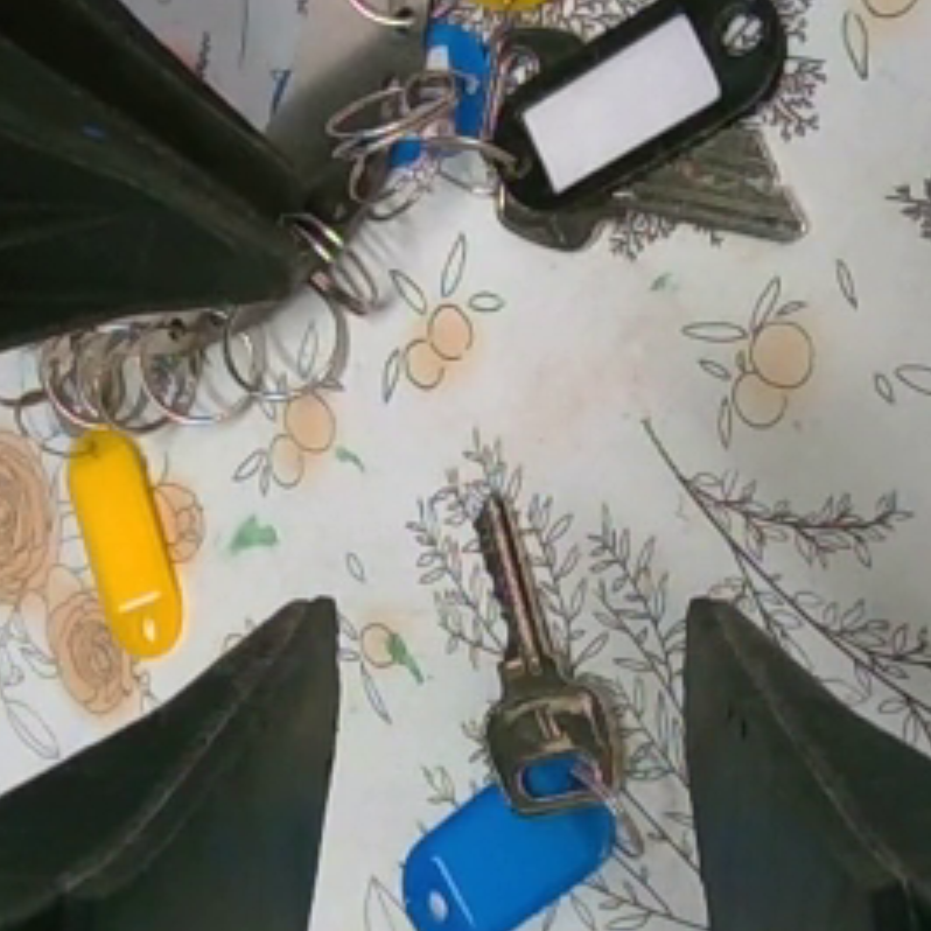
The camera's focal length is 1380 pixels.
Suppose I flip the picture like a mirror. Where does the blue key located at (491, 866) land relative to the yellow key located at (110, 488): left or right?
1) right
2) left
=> 2) left
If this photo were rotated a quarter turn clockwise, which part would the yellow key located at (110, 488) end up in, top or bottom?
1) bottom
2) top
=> 2) top
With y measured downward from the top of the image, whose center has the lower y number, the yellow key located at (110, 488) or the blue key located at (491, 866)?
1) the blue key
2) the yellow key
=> 2) the yellow key
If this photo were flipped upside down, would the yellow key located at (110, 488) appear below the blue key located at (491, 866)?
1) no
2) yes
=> 2) yes
